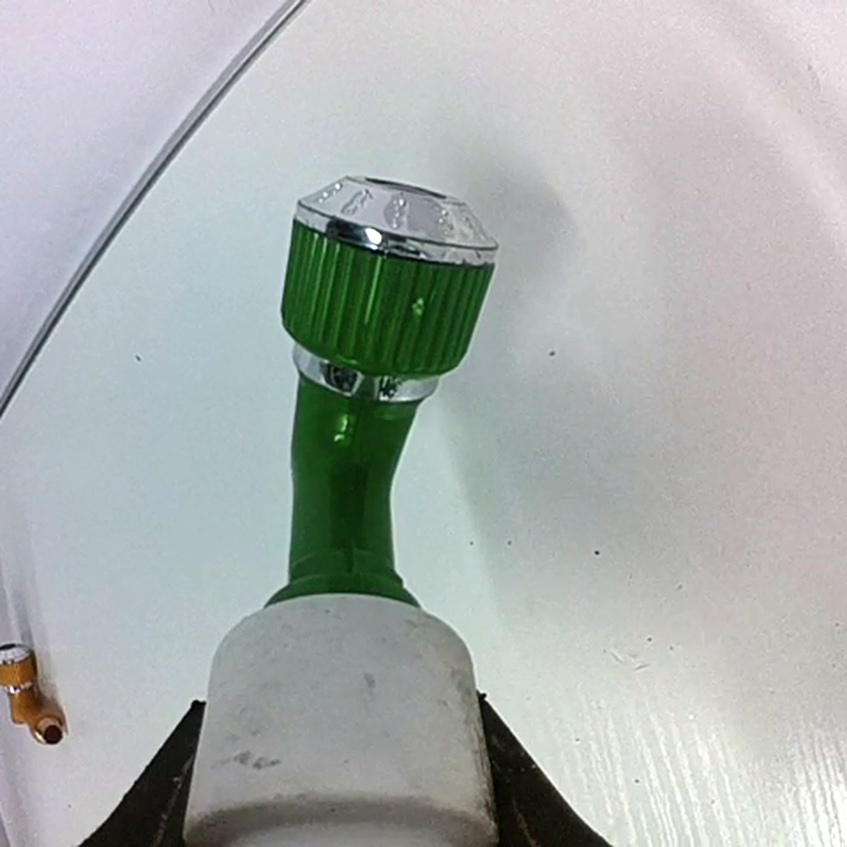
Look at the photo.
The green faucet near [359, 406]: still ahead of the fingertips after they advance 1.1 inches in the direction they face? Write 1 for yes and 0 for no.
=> 1
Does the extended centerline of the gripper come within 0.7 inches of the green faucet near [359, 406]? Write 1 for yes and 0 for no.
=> 0
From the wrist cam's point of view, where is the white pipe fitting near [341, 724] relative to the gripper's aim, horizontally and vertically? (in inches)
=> left by 0.1; up by 0.9
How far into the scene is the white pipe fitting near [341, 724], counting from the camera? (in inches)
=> 2.7
